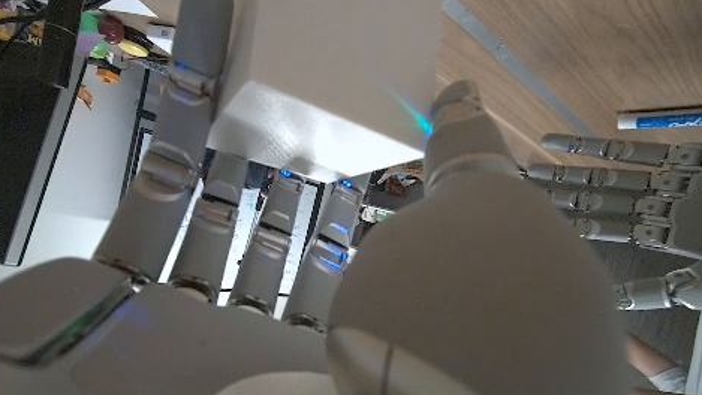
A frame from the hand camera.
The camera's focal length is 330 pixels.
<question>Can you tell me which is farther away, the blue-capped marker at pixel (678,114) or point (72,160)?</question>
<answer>point (72,160)</answer>
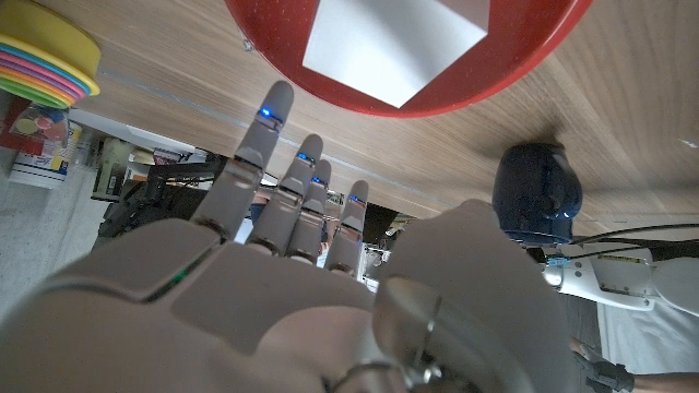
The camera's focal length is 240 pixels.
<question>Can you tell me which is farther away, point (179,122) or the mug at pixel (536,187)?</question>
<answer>point (179,122)</answer>
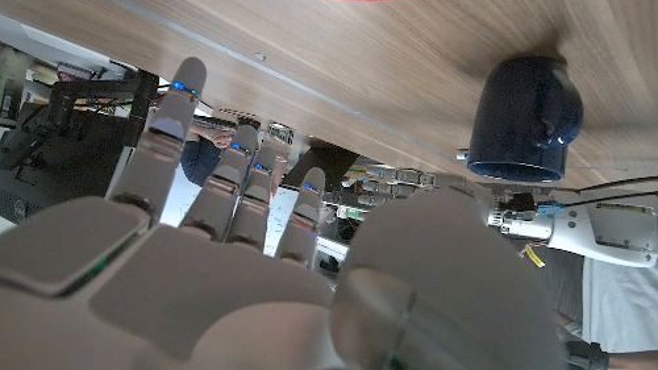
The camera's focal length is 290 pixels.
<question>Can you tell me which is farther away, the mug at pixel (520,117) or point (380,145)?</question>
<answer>point (380,145)</answer>
